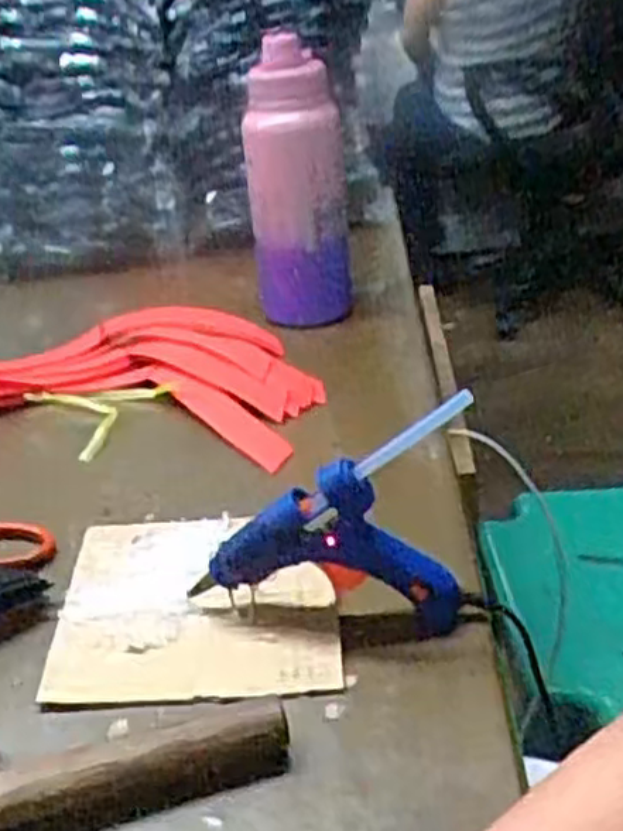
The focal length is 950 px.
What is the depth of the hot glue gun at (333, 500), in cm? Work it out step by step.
Opposite edges: (187, 593), (464, 593)
Real span: about 14.6 cm
Span in pixels = 464 - 187 = 277 px
Distance = focal length * real span / span in pixels = 950 * 14.6 / 277 = 50.1 cm
